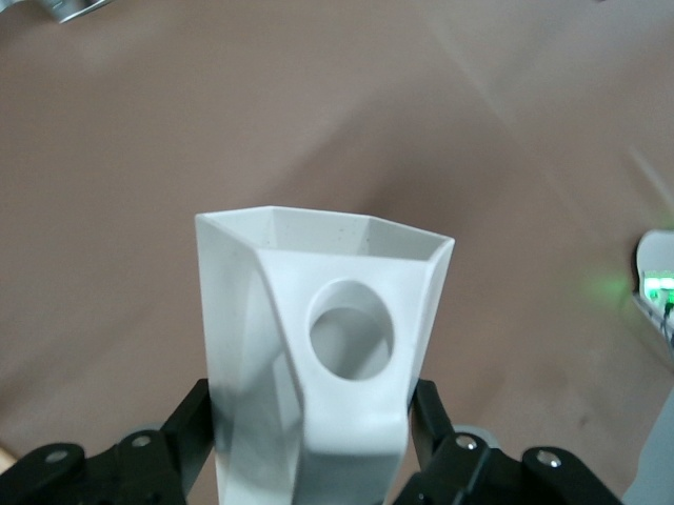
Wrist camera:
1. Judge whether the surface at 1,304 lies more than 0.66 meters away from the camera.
no
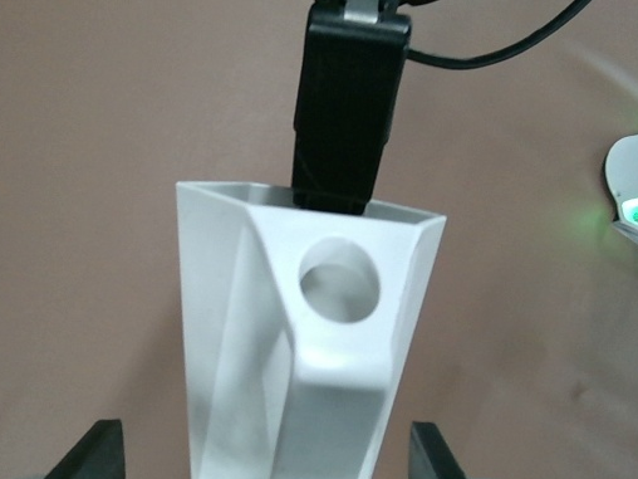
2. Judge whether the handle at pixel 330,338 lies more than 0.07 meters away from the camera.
yes
